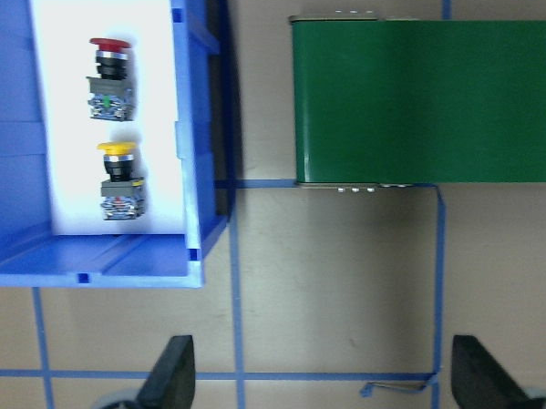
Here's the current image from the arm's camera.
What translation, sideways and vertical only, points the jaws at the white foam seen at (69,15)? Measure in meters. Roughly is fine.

0.24 metres to the left / 0.21 metres up

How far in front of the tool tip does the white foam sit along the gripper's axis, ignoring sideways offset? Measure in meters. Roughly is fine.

0.29 metres

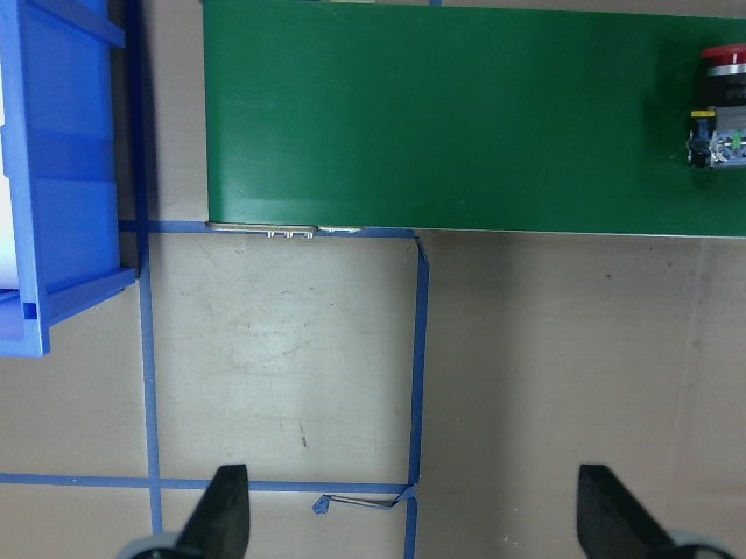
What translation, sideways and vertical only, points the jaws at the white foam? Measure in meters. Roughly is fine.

0.31 metres to the left / 0.03 metres up

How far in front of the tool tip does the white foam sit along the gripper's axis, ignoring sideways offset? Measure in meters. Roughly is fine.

0.28 metres

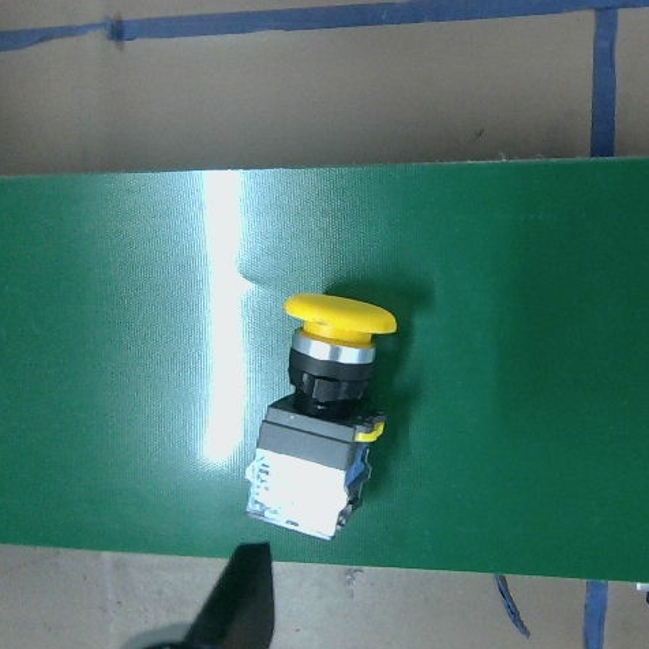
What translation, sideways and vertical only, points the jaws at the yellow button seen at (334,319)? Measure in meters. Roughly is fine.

0.04 metres to the left / 0.05 metres up

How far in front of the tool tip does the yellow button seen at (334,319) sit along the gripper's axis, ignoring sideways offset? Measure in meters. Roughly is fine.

0.06 metres

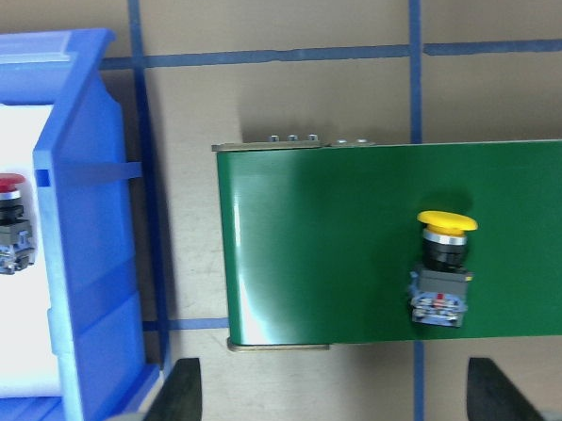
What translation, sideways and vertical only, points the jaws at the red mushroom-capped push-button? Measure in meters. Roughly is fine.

0.24 metres to the left / 0.06 metres up

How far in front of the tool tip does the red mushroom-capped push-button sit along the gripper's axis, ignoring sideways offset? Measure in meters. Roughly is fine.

0.19 metres

